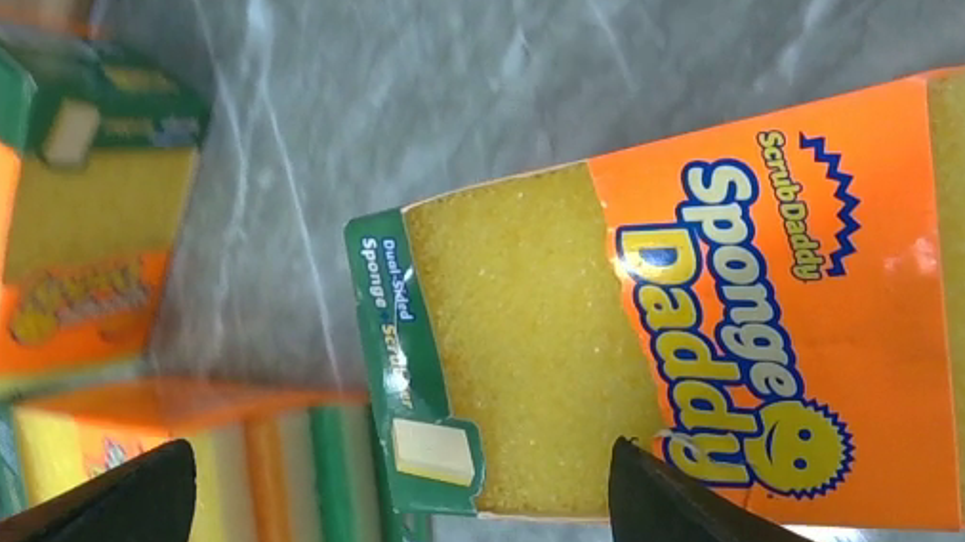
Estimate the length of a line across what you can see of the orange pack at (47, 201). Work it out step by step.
True span: about 13.1 cm
Endpoints: (17, 374), (77, 32)
Apparent span = sqrt((77 - 17)^2 + (374 - 32)^2) = 347 px
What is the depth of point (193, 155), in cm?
29.0
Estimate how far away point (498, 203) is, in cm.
14.8
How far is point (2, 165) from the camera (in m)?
0.24
